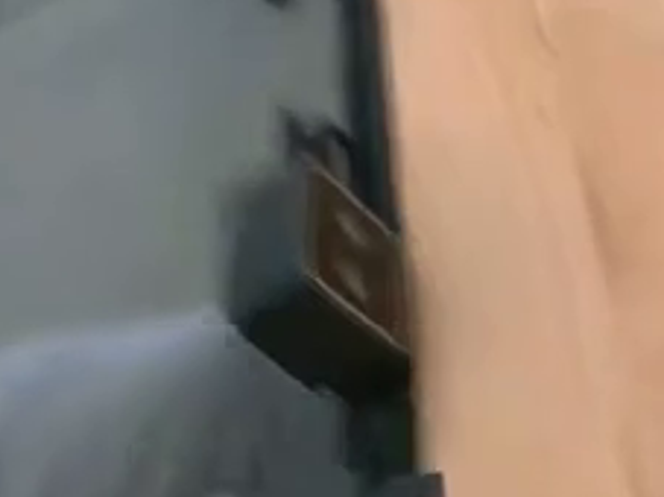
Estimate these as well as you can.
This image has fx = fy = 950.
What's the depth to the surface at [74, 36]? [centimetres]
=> 269.6 centimetres.
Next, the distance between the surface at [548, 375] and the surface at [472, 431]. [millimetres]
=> 24 millimetres.
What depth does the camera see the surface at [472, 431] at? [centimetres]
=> 23.5 centimetres.
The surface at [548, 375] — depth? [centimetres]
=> 23.2 centimetres.
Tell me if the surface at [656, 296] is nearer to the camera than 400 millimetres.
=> Yes.
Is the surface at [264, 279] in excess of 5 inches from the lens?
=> Yes.
